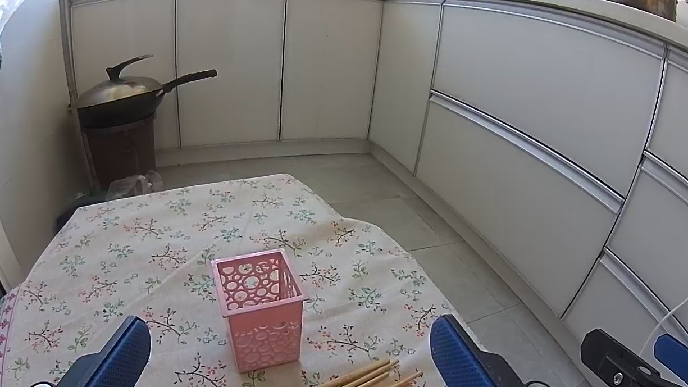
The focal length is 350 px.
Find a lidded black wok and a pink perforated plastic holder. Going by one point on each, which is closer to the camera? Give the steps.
Lidded black wok: at (127, 96), depth ≈ 85.5 cm
Pink perforated plastic holder: at (262, 309), depth ≈ 28.8 cm
Depths: 28.8 < 85.5
Closer to the camera: pink perforated plastic holder
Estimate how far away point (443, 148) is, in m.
1.01
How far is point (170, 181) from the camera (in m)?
1.24
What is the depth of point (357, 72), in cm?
130.6
